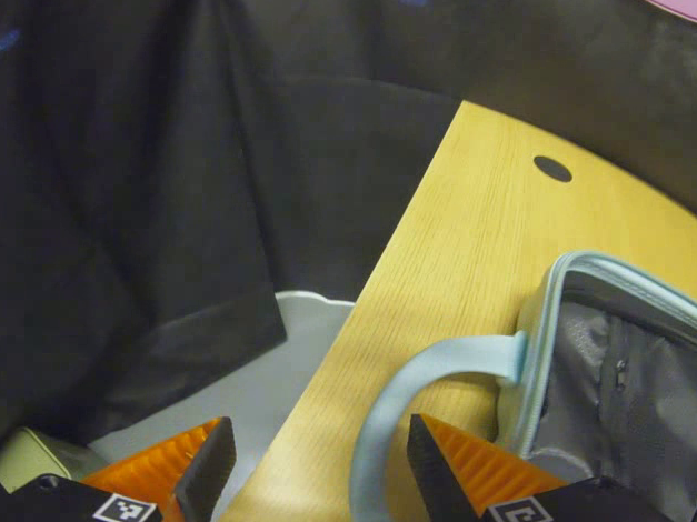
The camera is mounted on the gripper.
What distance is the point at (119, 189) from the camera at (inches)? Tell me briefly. The point at (119, 189) is at a depth of 17.4 in.
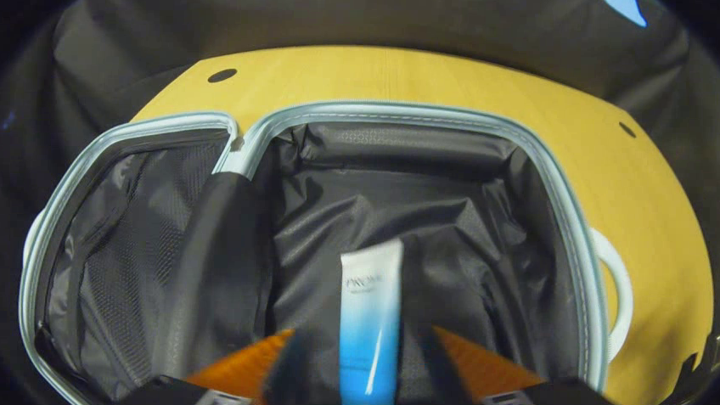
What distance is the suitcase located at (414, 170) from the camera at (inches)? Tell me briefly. The suitcase located at (414, 170) is at a depth of 8.8 in.
